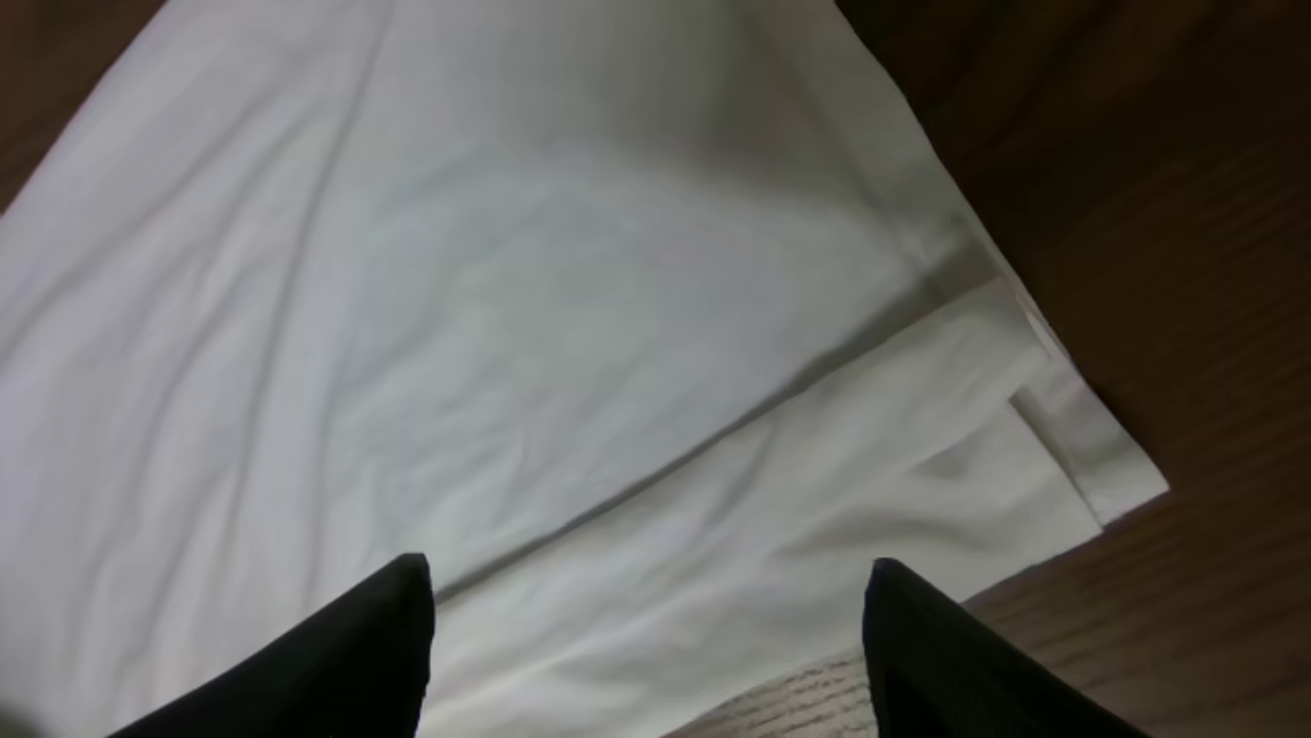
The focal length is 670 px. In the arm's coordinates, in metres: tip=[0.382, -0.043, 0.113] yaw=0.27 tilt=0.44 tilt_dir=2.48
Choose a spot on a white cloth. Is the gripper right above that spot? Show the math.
White cloth: pixel (435, 244)
Spot straight below the gripper: (754, 446)
Offset right in the image: about -0.115 m
Offset up in the image: about 0.066 m
Image right, in the arm's axes = (cos(yaw), sin(yaw)) = (cos(0.27), sin(0.27)) = (0.964, 0.267)
Image up, in the arm's axes = (-sin(yaw), cos(yaw)) = (-0.267, 0.964)
Move = offset right * image right + offset up * image up = -0.115 * (0.964, 0.267) + 0.066 * (-0.267, 0.964) = (-0.128, 0.033) m
Goal = tip + move = (0.382, -0.043) + (-0.128, 0.033) = (0.254, -0.010) m
Distance to move = sqrt((-0.128)^2 + 0.033^2) = 0.132 m
Lined up (within 0.02 m)? 0.132 >= 0.02, so no
